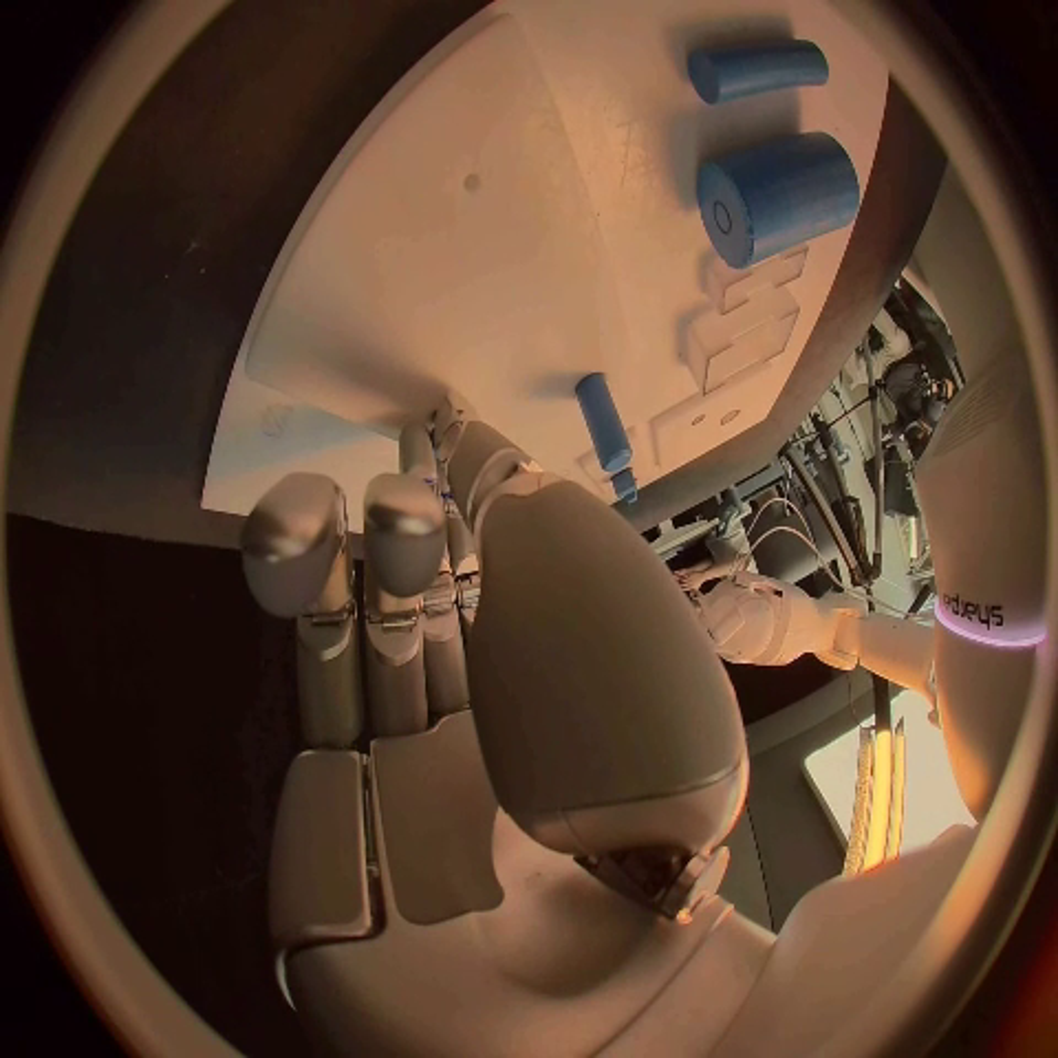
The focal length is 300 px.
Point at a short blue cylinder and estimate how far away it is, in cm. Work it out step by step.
Location: (600, 413)
Opposite edges: (588, 375), (620, 471)
Apparent span = sqrt((620 - 588)**2 + (471 - 375)**2) = 101 px
Real span ~ 4.3 cm
Depth = focal length * real span / apparent span = 300 * 4.3 / 101 = 12.8 cm
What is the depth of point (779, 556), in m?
1.200
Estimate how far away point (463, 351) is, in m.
0.113
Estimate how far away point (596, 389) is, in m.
0.134
